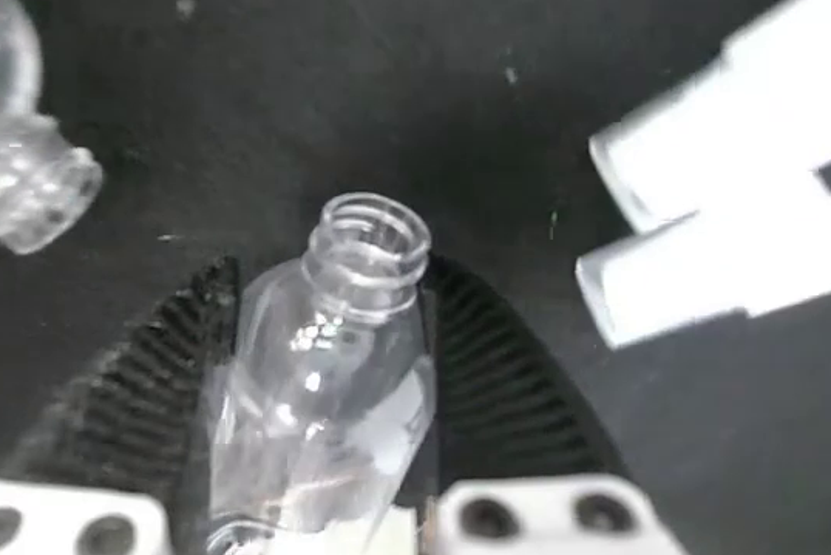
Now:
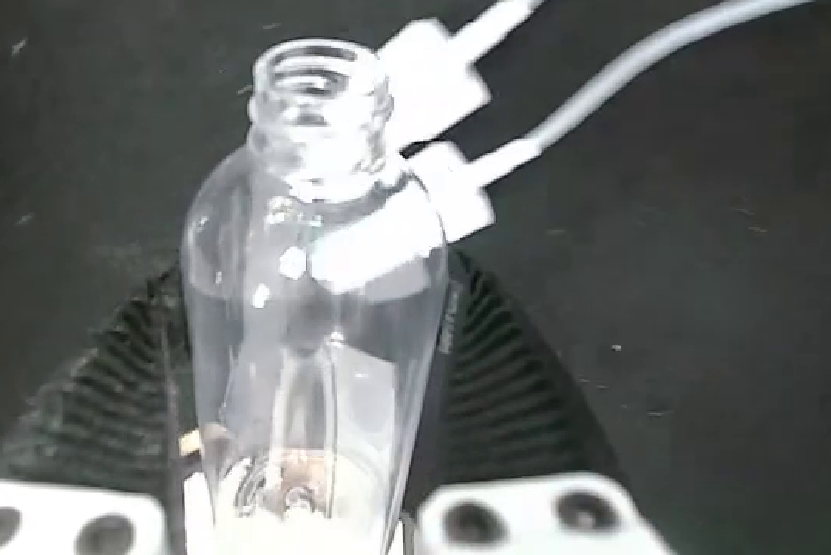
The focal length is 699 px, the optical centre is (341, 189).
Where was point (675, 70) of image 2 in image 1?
out of view
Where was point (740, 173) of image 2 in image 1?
out of view
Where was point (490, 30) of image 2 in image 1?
out of view
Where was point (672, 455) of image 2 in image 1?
out of view
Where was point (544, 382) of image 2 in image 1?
on the gripper
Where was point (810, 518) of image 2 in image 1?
out of view
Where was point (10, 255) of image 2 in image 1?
[139, 289]
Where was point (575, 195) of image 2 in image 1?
out of view
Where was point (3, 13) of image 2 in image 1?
out of view
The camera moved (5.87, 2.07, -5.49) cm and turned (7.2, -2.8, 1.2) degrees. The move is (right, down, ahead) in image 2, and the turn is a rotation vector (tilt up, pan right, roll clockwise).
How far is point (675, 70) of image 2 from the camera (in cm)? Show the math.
In image 1: out of view, so can't triangulate
Depth ~ 16.1 cm
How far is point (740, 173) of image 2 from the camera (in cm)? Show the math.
In image 1: out of view, so can't triangulate
Depth ~ 17.2 cm
